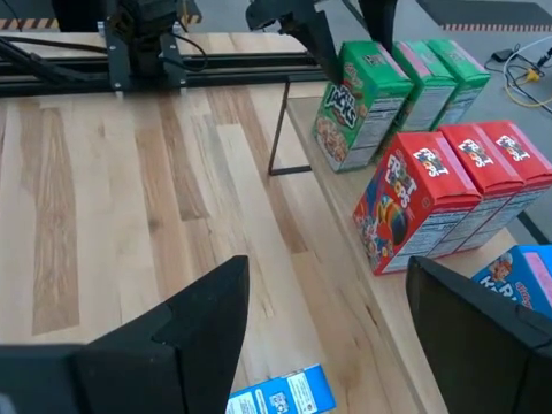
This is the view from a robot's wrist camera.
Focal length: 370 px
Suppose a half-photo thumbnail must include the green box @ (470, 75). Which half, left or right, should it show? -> Right.
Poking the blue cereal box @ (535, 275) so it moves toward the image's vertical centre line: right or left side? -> Right.
